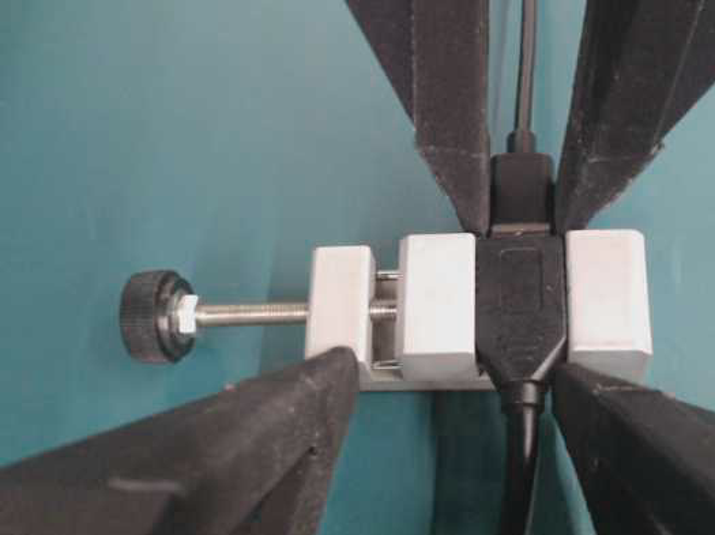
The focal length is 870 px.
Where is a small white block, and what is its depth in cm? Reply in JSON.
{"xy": [606, 278], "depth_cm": 15.5}
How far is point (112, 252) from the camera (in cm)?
20.0
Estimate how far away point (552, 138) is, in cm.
20.2
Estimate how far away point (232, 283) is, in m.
0.19
